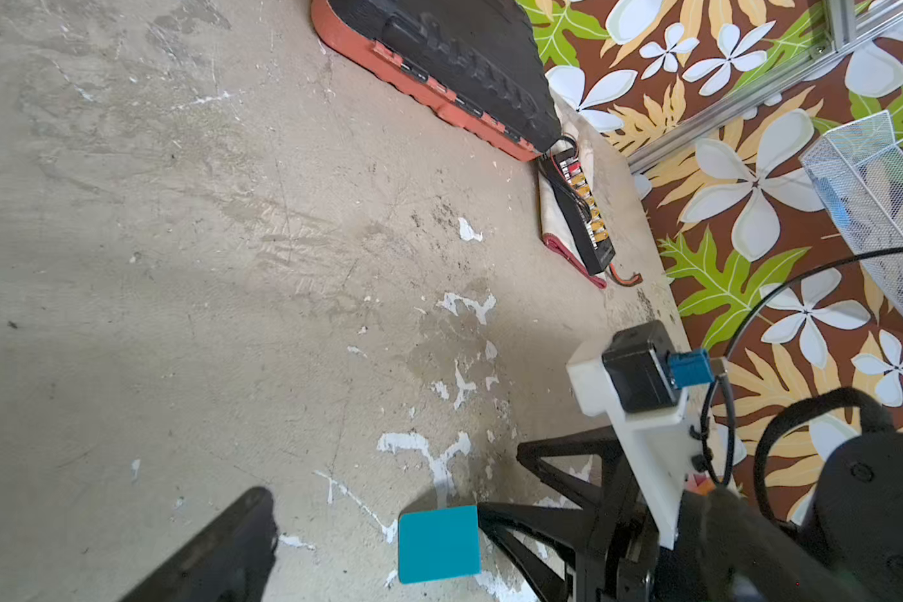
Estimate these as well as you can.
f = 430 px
Give the straight-line distance between the teal block and the tool tip.
(a) 72.1cm
(b) 15.3cm
(c) 156.5cm
(d) 33.2cm
Answer:
(b) 15.3cm
